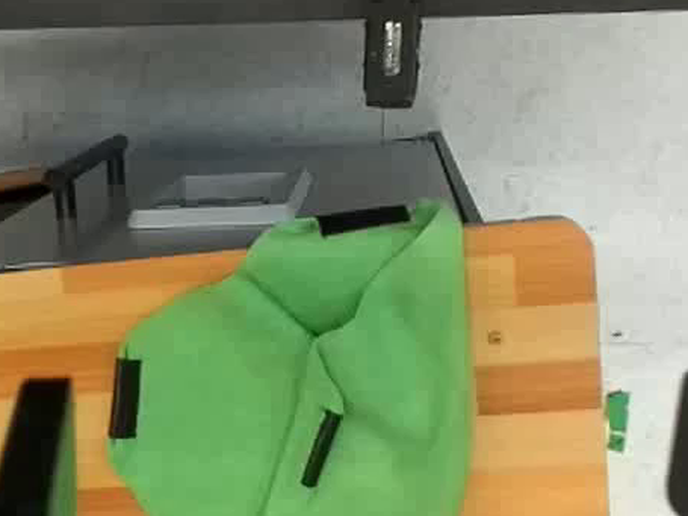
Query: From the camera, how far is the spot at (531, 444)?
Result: Roughly 63.2 cm.
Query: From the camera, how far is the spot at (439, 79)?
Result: Roughly 118.5 cm.
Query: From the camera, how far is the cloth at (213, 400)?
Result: Roughly 62.1 cm.
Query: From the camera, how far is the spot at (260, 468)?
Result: Roughly 61.7 cm.
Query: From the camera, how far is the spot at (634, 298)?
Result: Roughly 123.8 cm.
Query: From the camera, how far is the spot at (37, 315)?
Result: Roughly 64.1 cm.
